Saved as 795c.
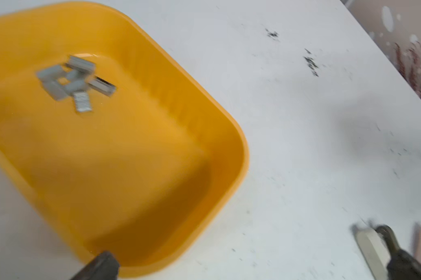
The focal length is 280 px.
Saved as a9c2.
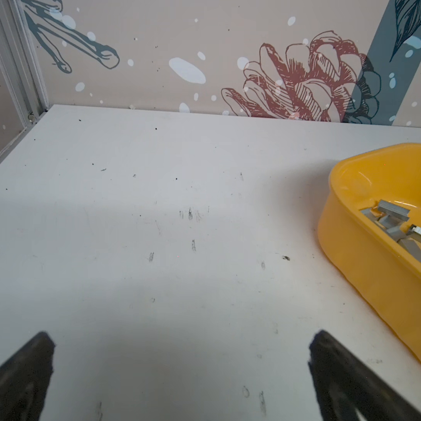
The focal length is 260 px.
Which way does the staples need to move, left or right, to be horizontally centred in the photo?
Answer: left
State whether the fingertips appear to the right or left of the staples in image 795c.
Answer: right
